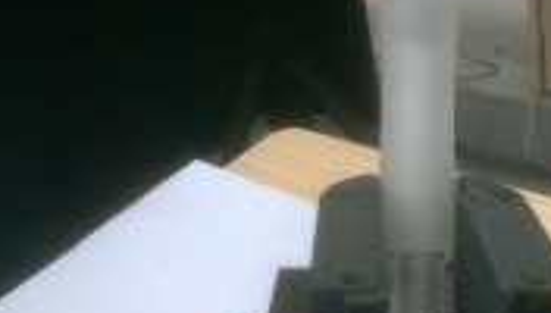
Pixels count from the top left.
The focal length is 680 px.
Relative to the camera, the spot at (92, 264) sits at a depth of 498 mm.
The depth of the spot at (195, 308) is 430 mm.
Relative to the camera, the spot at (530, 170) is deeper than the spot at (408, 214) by 1441 mm.
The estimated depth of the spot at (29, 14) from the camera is 898 mm.
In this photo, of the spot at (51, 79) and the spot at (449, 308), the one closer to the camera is the spot at (449, 308).
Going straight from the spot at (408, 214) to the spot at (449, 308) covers 14 mm.
